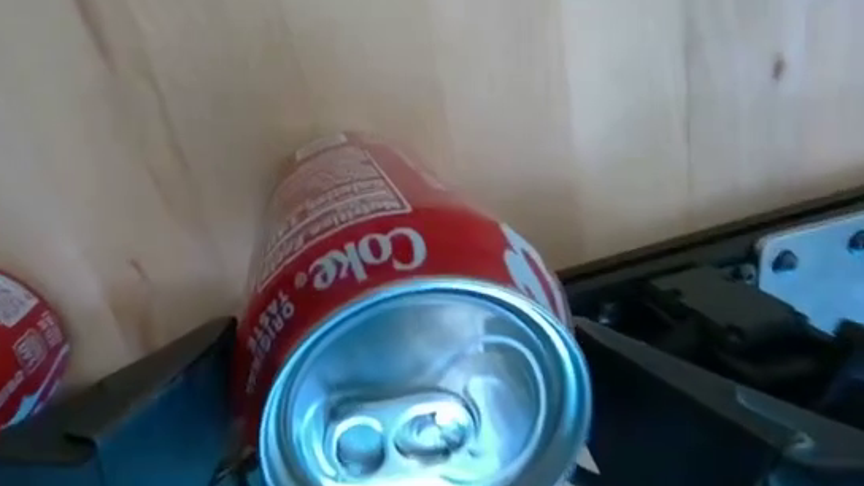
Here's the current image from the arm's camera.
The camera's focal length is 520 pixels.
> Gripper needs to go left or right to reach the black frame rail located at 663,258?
right
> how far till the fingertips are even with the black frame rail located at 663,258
0.089 metres
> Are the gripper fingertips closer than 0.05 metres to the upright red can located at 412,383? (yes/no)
yes
